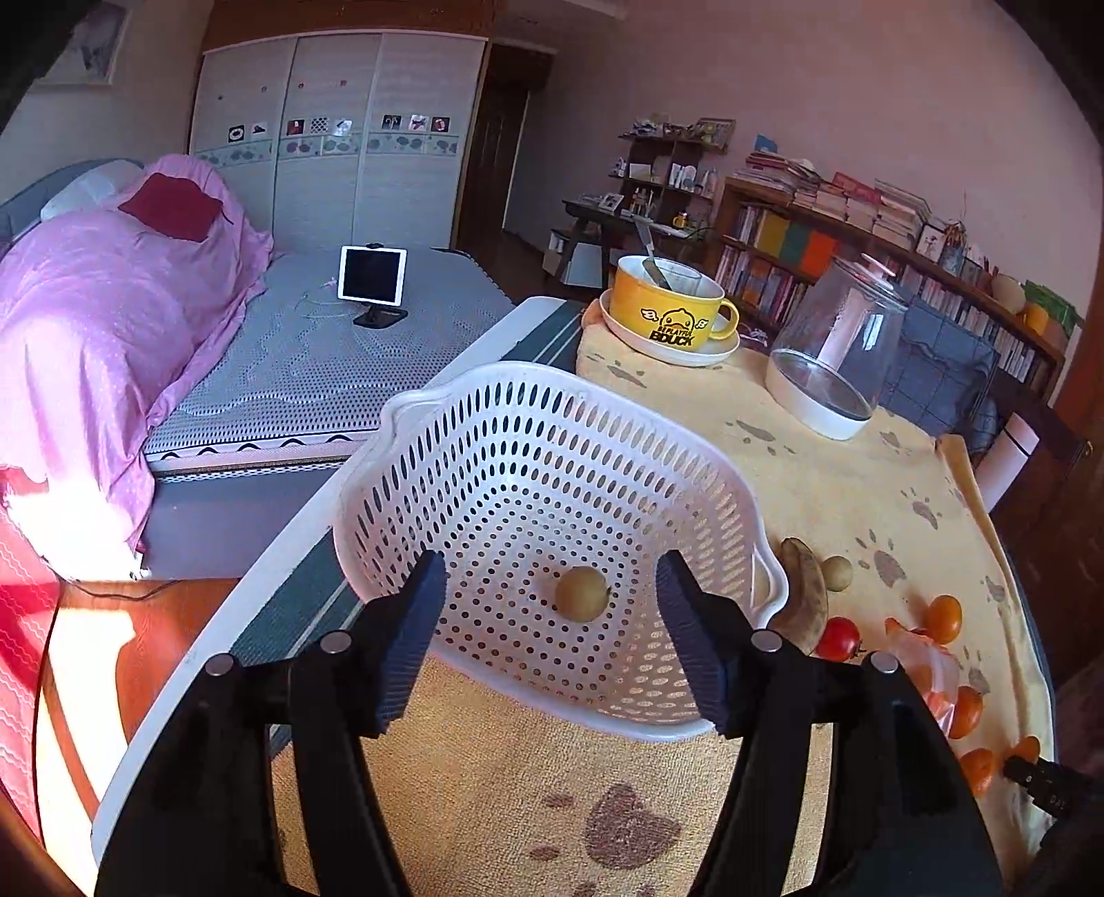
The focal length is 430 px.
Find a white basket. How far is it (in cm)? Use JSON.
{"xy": [523, 471], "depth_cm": 25.7}
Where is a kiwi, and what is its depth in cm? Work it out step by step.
Location: (580, 590)
Edge pixels: (555, 594), (608, 594)
Apparent size = 608 − 555 = 53 px
Real size ≈ 2.6 cm
Depth = focal length × real size ÷ apparent size = 430 × 2.6 ÷ 53 = 21.1 cm
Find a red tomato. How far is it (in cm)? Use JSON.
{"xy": [841, 639], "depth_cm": 19.1}
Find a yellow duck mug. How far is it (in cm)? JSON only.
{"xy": [680, 316], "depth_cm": 43.1}
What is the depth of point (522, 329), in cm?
49.4
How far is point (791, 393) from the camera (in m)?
0.423
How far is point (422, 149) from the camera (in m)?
2.626
